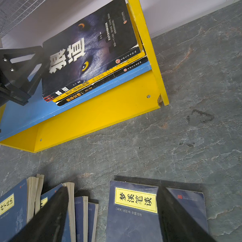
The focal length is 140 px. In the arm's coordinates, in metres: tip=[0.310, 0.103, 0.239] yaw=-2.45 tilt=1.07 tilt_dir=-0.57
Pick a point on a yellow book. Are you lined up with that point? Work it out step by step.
Yellow book: at (134, 57)
Where the gripper would land, going straight down: (166, 196)
Error right in the picture ≈ 0.013 m, ignoring height (the point only appears left of the landing spot because of the viewpoint)
Error up in the picture ≈ 0.189 m
Picture right, in the arm's axes = (cos(yaw), sin(yaw)) = (cos(-2.45), sin(-2.45)) = (-0.770, -0.638)
Picture up, in the arm's axes = (-sin(yaw), cos(yaw)) = (0.638, -0.770)
Move = error right × picture right + error up × picture up = 0.013 × (-0.770, -0.638) + 0.189 × (0.638, -0.770) = (0.111, -0.154) m
Goal = tip + move = (0.310, 0.103) + (0.111, -0.154) = (0.421, -0.051) m
Distance to move = √(0.111² + (-0.154)²) = 0.190 m
Lined up (within 0.02 m)? 0.190 ≥ 0.02, so no
